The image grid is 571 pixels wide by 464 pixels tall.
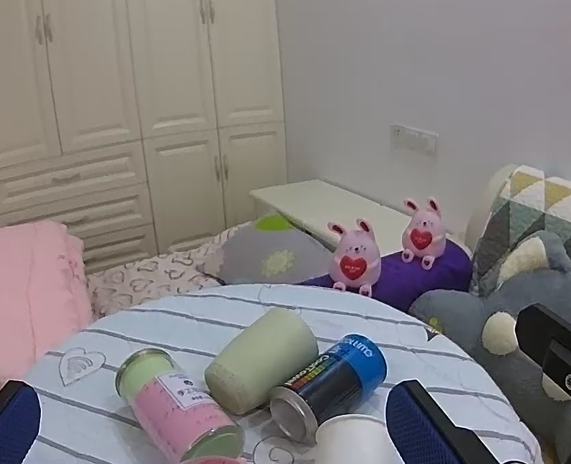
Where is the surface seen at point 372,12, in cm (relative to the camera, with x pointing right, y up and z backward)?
(37.6, 86.8, -149.0)

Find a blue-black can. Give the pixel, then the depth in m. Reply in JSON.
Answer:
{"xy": [329, 384], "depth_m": 0.359}

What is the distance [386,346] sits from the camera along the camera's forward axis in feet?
1.617

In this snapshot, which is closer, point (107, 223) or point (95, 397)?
point (95, 397)

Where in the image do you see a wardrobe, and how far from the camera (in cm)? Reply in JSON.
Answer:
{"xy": [55, 40], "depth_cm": 157.9}

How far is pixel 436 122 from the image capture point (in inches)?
54.64

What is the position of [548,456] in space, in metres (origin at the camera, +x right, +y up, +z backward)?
(0.561, -0.427, -0.641)

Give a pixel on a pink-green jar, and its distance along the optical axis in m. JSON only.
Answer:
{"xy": [178, 405], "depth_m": 0.322}

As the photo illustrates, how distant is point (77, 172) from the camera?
182.7 cm

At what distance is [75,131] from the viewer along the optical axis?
1.768 m

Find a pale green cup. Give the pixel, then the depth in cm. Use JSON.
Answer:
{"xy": [264, 360], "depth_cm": 39.4}

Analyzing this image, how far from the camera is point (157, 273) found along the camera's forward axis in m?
1.587

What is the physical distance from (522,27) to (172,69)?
5.157 feet

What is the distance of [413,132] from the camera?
4.928 ft

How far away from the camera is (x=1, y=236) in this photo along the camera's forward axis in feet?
4.146

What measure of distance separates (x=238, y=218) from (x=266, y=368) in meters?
1.980

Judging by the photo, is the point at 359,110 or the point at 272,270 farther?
the point at 359,110

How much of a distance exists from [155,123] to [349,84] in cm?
94.8

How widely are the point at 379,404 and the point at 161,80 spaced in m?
1.891

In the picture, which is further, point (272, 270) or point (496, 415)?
point (272, 270)

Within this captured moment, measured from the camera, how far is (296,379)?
362 millimetres
